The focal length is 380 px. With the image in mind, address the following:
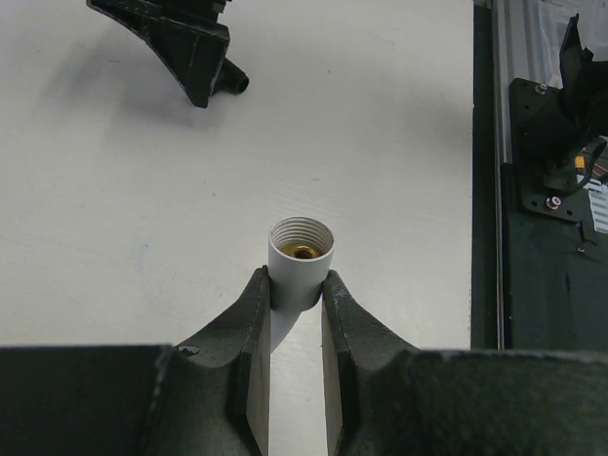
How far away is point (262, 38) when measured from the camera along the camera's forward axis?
1.525ft

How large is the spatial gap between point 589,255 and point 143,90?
502mm

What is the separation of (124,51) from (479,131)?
42.2 centimetres

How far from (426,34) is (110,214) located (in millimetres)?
457

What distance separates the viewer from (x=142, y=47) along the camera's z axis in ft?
1.415

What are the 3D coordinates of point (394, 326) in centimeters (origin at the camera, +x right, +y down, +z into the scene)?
(8.0, 8.7, 33.6)

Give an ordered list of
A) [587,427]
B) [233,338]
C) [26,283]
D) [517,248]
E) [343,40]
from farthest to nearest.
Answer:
[343,40] > [517,248] > [26,283] > [233,338] > [587,427]

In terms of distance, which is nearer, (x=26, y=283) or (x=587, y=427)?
(x=587, y=427)

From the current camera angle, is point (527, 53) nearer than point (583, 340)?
No

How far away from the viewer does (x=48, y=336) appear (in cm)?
28.9

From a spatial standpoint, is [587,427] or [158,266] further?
[158,266]

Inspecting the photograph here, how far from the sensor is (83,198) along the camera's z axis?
342 millimetres

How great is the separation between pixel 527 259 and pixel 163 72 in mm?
433

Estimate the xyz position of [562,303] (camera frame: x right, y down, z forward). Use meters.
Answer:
(0.252, 0.073, 0.369)

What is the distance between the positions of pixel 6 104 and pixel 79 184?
0.396ft

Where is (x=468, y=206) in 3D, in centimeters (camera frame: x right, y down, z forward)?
(17.5, -2.3, 40.7)

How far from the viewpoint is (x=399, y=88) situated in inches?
18.33

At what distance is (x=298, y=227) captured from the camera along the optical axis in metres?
0.139

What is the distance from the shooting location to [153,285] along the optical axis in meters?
0.318

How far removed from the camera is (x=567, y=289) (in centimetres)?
37.6

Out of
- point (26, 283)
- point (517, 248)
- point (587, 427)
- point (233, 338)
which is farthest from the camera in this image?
point (517, 248)

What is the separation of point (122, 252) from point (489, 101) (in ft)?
1.528

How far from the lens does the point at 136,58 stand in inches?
16.65
